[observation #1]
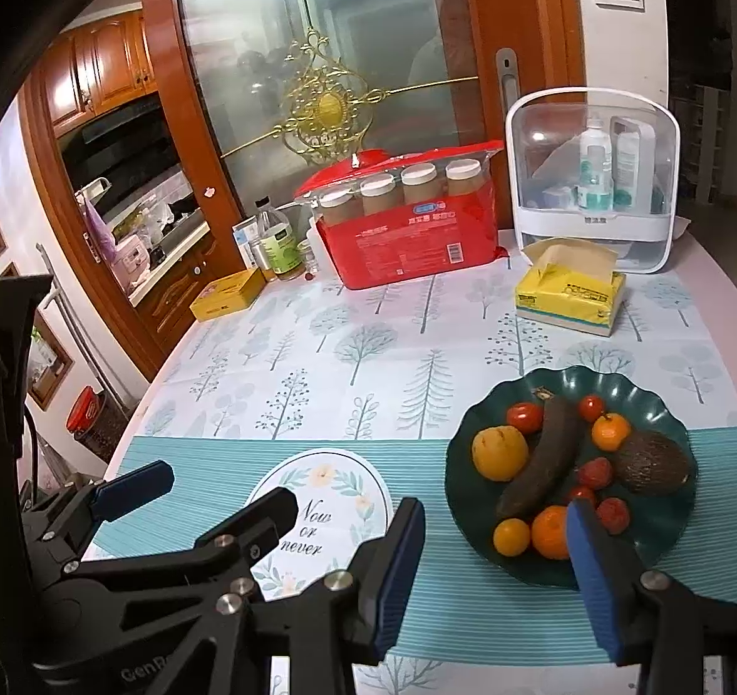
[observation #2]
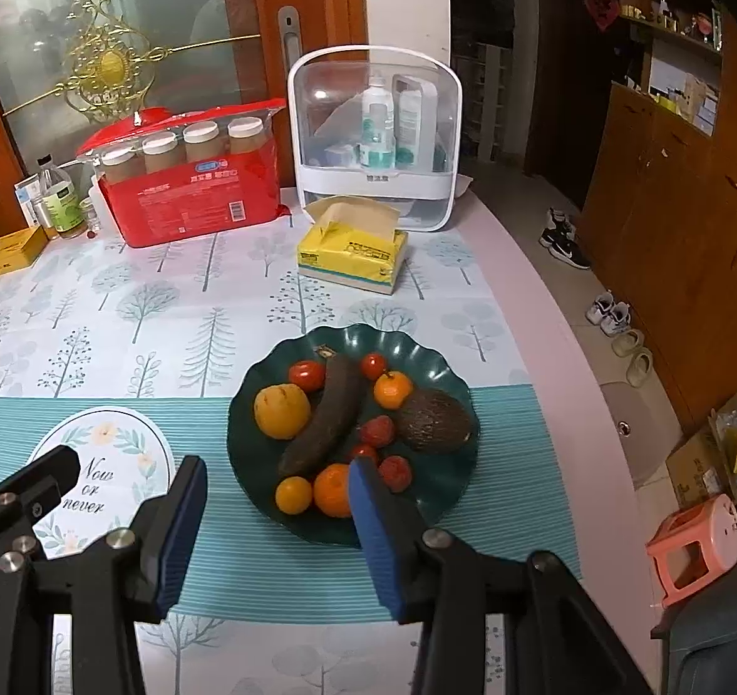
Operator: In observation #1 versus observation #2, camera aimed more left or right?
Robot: left
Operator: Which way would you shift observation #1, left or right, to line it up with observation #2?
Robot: left
